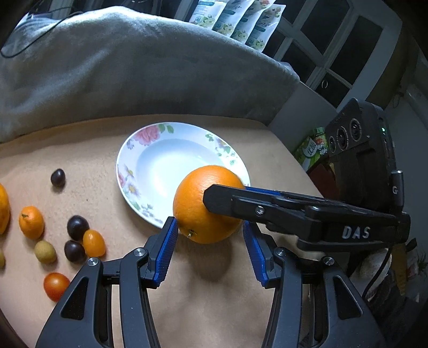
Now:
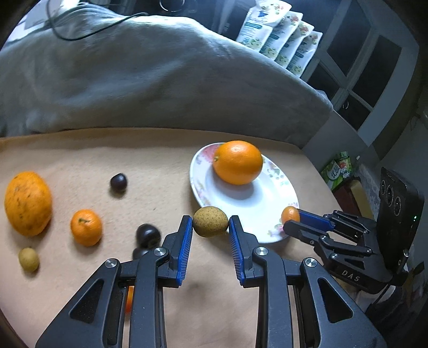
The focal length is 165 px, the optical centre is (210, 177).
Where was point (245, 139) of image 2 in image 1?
[193, 118]
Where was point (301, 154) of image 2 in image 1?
[266, 130]
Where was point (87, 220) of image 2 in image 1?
[27, 214]
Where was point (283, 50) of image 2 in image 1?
[241, 25]
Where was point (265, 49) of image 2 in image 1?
[220, 26]
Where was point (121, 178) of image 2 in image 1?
[59, 173]
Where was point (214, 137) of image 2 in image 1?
[157, 119]
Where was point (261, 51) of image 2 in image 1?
[215, 28]
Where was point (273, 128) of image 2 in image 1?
[227, 104]
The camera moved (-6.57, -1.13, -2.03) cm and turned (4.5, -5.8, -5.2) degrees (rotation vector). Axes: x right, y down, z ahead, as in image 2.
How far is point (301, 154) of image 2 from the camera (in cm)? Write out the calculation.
In image 1: (266, 130)
Lens distortion: too large to triangulate
Depth ≈ 43.7 cm
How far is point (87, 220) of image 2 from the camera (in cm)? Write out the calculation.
In image 1: (27, 214)
Lens distortion: too large to triangulate
Depth ≈ 11.9 cm
